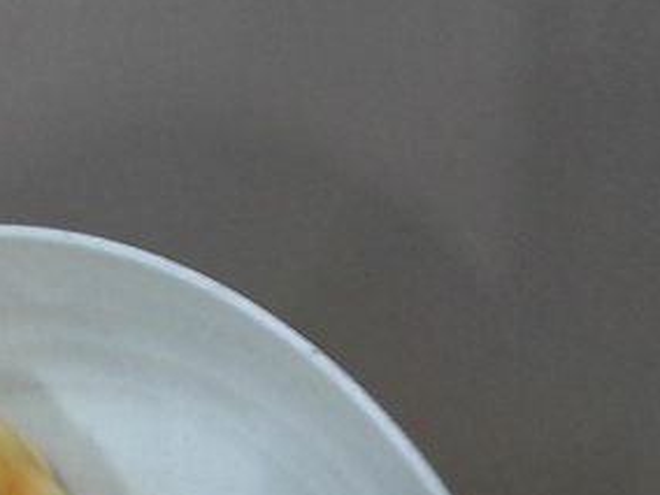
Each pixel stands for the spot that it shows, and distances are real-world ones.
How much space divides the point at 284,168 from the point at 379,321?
0.146 feet

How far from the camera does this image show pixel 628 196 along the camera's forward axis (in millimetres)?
218

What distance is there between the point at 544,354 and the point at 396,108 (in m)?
0.066

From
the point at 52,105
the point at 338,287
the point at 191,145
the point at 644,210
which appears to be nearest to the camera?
the point at 644,210

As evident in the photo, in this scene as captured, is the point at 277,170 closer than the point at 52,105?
Yes

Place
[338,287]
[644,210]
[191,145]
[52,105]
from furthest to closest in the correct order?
[52,105] → [191,145] → [338,287] → [644,210]

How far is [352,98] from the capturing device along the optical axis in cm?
25.2

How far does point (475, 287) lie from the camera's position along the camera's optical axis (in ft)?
0.760

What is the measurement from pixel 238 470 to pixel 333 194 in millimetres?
72

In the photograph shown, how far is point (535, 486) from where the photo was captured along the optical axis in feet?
0.715

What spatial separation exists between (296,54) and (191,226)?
4.9cm

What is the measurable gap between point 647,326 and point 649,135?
4.0 cm

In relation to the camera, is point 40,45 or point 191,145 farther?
point 40,45

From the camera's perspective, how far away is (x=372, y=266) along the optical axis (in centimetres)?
24.4

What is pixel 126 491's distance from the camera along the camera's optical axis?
0.214 meters

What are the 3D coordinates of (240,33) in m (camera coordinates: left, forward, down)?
(0.021, 0.269, -0.052)

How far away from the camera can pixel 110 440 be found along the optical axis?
216 millimetres

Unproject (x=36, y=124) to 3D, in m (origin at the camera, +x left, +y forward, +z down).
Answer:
(0.075, 0.295, -0.032)

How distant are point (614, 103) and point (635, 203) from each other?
0.072 ft

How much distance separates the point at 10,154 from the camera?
11.72 inches

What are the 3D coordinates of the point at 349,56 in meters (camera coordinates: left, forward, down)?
(-0.005, 0.254, -0.044)

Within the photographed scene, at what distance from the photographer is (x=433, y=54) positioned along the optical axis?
0.798ft
